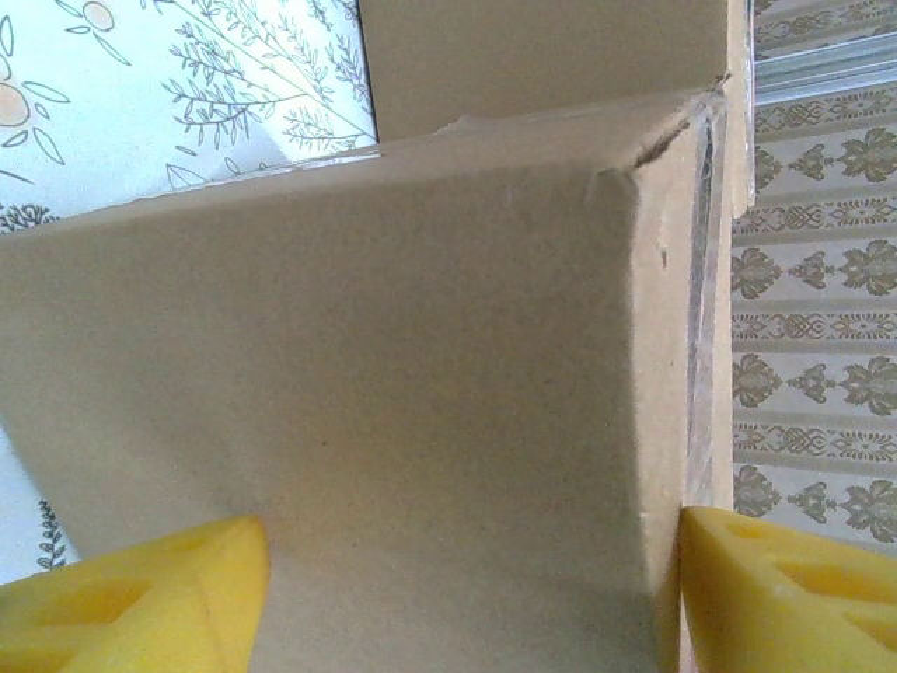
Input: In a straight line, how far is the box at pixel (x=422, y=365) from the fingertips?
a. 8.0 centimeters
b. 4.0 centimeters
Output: b. 4.0 centimeters
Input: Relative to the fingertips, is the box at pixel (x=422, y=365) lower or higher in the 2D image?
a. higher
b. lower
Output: a. higher
